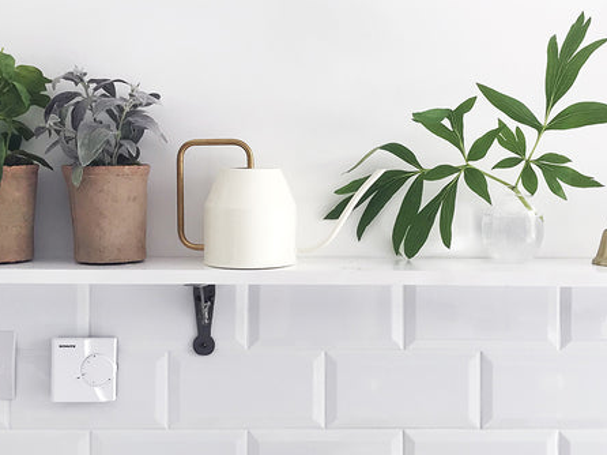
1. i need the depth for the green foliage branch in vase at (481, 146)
It's about 1870 mm away.
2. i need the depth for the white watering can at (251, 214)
It's about 1808 mm away.
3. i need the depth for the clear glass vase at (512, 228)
It's about 1865 mm away.
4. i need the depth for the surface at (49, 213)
It's about 1926 mm away.
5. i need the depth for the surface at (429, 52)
It's about 1962 mm away.
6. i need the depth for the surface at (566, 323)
It's about 1933 mm away.
